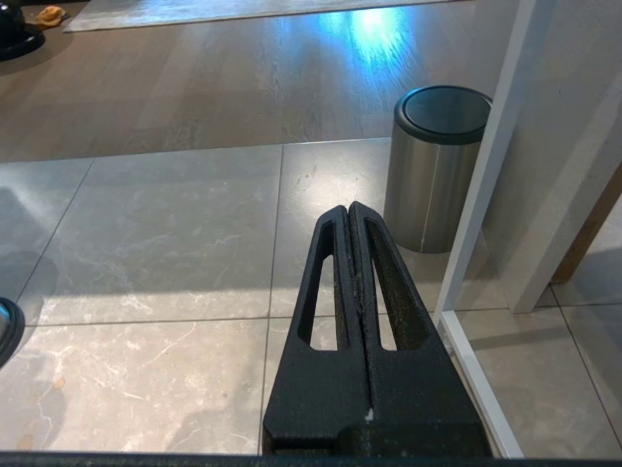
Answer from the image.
the surface at 291,125 z distance from camera (inches): 51
the surface at 512,88 z distance from camera (inches): 15
the surface at 564,130 z distance from camera (inches): 24
the surface at 208,303 z distance from camera (inches): 35
the surface at 166,94 z distance from camera (inches): 58
the surface at 483,112 z distance from camera (inches): 30
range to the surface at 514,182 (inches): 30
